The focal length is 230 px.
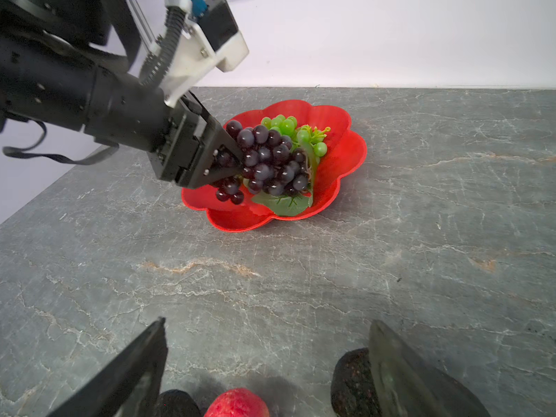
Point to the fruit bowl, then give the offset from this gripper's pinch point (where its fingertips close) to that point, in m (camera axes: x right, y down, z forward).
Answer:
(345, 159), offset (0.093, -0.108, 0.214)

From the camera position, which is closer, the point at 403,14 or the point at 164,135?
the point at 164,135

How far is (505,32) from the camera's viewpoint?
0.340 metres

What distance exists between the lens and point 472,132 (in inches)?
12.96

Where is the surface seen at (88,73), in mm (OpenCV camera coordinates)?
(-120, -80, 138)

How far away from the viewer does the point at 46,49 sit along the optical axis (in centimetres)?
12.3

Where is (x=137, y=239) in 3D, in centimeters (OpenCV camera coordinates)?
(-21.6, 4.4, 34.8)

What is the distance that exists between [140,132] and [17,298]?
0.373 metres

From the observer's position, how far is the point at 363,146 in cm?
28.5

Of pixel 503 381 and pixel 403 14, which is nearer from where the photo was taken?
pixel 503 381

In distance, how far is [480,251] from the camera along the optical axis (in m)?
0.235

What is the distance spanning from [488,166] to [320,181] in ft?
0.643

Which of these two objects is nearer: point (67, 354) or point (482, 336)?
point (482, 336)

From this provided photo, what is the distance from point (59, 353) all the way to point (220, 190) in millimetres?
264

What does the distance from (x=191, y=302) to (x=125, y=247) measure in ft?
0.523

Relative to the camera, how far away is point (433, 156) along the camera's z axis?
12.54 inches

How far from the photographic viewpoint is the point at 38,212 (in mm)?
462

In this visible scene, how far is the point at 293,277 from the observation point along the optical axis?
258 millimetres
